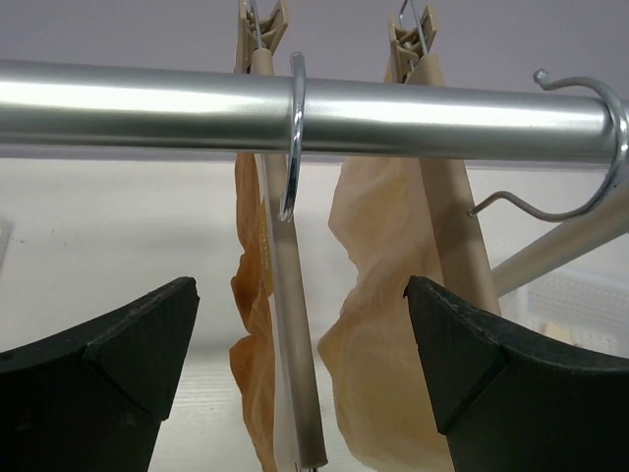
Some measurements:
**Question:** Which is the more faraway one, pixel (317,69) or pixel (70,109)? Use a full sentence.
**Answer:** Ranking pixel (317,69) and pixel (70,109) by depth, the farther comes out as pixel (317,69).

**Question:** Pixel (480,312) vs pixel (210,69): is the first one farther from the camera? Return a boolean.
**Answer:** false

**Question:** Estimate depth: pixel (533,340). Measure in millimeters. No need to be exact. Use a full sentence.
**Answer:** The depth of pixel (533,340) is 84 mm.

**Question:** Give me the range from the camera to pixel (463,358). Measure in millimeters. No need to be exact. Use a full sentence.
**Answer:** The z-distance from the camera to pixel (463,358) is 96 mm.

